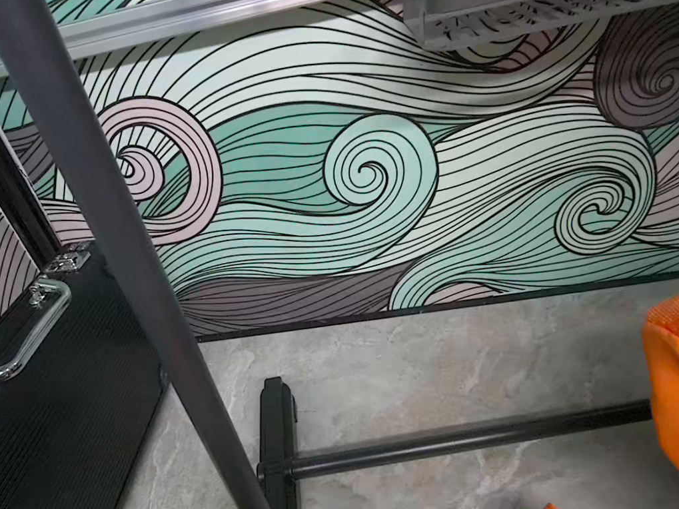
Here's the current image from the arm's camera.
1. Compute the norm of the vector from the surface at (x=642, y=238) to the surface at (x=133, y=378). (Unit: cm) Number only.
66.2
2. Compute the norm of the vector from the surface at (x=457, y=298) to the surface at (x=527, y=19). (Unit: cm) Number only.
38.7
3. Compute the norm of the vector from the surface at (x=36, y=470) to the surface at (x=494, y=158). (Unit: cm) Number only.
56.1
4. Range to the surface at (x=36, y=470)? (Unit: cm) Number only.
32.9
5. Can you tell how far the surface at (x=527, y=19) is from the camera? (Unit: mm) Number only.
350
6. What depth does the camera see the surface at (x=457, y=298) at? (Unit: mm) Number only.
667
